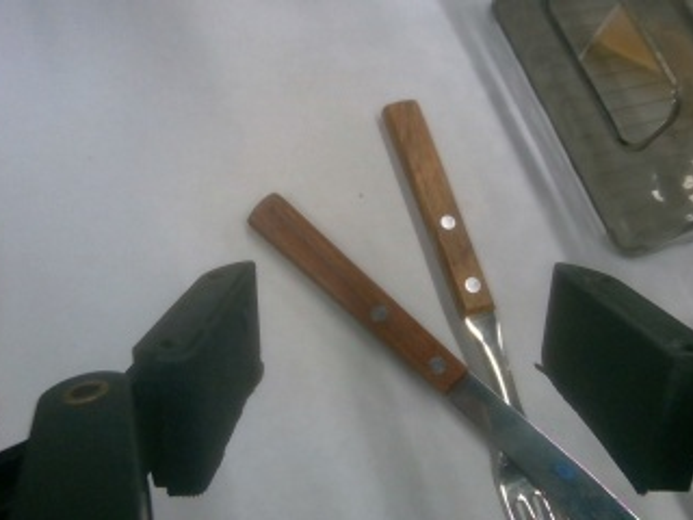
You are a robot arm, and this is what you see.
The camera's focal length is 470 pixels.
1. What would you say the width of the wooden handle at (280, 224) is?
0.5 in
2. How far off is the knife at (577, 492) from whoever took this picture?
6.3 in
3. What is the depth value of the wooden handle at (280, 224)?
7.0 in
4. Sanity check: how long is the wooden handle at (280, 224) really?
3.8 in
